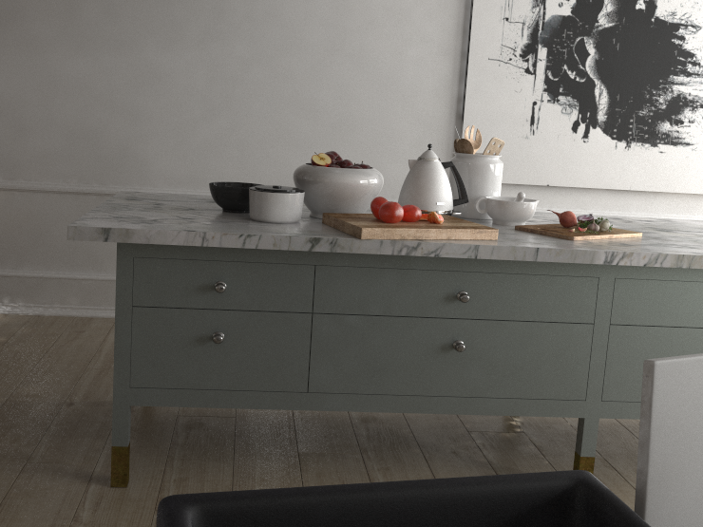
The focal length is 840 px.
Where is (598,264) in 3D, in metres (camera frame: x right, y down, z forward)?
(0.68, 0.00, 2.33)

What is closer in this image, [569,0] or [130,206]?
[130,206]

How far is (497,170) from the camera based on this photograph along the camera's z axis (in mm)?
2722

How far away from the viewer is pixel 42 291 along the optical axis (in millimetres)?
3976

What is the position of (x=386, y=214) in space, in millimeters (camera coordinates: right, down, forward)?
(92, -131, 2234)

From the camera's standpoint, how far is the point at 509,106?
13.3ft

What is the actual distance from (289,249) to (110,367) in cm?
147

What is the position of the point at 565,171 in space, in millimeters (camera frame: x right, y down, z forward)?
(1050, -453, 4150)

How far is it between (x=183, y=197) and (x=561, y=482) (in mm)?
1987

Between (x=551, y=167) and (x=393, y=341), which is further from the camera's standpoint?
(x=551, y=167)

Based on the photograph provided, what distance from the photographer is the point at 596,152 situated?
415cm

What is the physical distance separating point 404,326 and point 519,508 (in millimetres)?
1219

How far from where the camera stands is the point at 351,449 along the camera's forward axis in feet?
8.70

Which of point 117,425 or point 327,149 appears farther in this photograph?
point 327,149

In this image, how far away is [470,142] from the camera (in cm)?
270

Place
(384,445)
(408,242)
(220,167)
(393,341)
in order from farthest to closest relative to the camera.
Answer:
(220,167) > (384,445) > (393,341) > (408,242)

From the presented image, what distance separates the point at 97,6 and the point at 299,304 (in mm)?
2257

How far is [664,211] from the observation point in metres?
4.29

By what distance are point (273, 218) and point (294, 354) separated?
0.38 meters

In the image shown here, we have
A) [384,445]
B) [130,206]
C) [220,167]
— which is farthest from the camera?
[220,167]

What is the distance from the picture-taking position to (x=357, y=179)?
7.93 ft

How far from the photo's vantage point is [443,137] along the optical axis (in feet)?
13.4

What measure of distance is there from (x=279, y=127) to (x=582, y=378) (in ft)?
6.95
